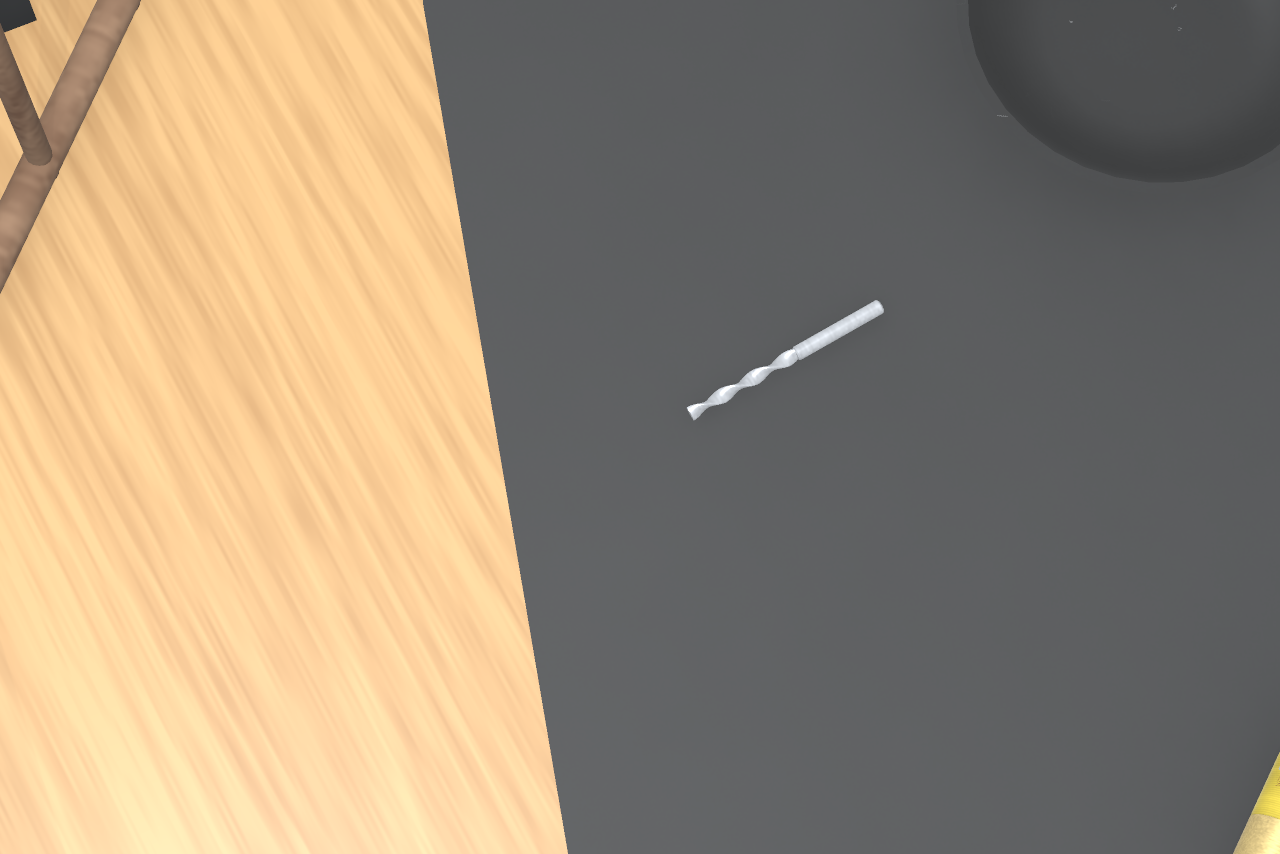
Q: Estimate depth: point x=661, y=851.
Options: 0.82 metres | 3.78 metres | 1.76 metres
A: 0.82 metres
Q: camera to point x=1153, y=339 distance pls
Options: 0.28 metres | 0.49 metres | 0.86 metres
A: 0.86 metres
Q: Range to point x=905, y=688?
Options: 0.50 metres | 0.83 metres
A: 0.83 metres
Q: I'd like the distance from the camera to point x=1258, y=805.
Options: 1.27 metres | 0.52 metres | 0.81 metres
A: 0.81 metres
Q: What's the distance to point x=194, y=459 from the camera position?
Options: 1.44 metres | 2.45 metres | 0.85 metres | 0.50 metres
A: 0.85 metres
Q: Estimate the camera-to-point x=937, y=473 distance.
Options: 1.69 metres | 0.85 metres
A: 0.85 metres
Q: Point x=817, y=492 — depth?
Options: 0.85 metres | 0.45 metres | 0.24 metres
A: 0.85 metres
